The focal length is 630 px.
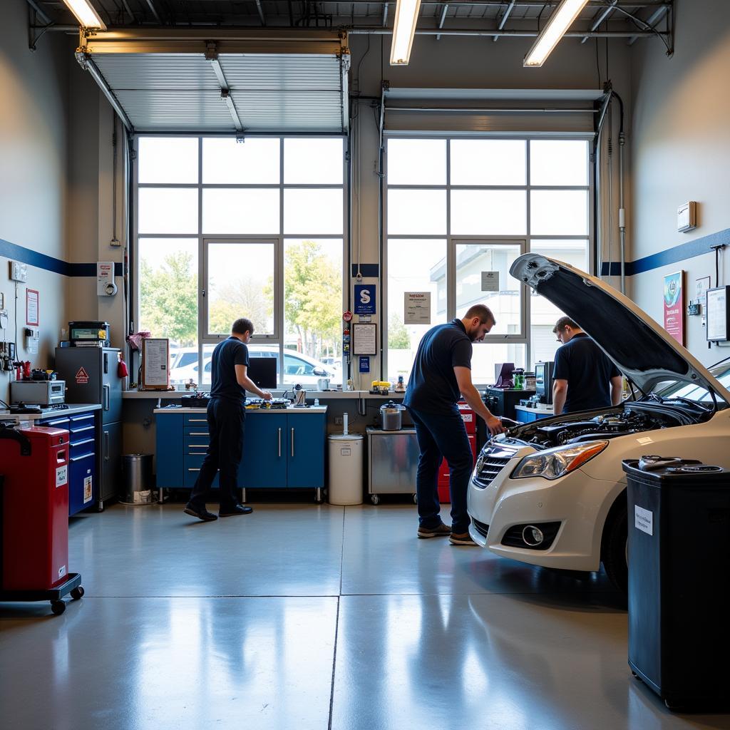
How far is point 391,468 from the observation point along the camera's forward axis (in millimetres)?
5930

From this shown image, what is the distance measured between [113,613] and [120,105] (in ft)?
16.9

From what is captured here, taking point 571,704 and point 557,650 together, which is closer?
point 571,704

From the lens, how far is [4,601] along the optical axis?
3.05 metres

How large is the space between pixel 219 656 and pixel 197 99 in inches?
208

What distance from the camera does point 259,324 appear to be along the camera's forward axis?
675 cm

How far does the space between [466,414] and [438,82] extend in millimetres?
3552

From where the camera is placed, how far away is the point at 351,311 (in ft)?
21.9

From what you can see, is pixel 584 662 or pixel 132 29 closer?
pixel 584 662

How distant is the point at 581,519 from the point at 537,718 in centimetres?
110

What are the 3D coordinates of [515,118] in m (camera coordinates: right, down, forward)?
(1.62, -2.66, 6.77)

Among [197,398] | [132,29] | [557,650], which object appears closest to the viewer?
[557,650]

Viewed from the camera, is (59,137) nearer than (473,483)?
No

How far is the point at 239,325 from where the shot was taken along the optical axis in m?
5.34

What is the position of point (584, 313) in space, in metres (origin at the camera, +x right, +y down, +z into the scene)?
(1.23, -0.29, 3.50)

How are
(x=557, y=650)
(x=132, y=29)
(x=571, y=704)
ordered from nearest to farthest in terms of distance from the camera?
1. (x=571, y=704)
2. (x=557, y=650)
3. (x=132, y=29)

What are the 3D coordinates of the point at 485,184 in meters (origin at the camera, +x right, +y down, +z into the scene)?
(1.32, -1.98, 6.85)

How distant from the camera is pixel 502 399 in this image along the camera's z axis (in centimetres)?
612

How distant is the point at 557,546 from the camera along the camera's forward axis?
9.91 ft

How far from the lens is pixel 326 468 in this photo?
6.36 metres

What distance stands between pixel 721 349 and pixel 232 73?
4.79 meters

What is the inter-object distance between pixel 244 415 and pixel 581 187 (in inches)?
173

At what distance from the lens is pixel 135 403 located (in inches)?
258
